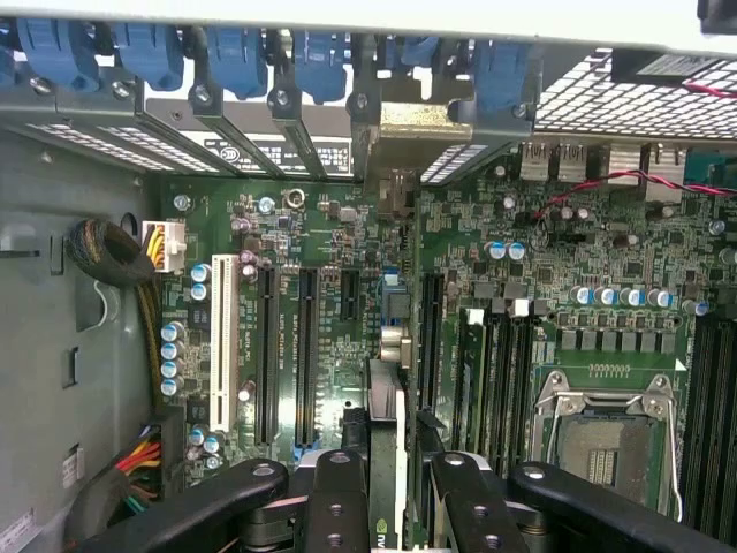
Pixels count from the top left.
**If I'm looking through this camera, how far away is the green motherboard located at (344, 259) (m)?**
0.23 meters

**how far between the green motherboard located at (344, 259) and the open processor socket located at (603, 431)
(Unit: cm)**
16 centimeters

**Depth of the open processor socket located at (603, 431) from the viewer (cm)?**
24 centimeters

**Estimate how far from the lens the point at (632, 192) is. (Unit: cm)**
21 centimeters

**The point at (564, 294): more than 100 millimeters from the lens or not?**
yes

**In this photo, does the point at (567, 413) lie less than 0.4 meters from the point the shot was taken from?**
yes

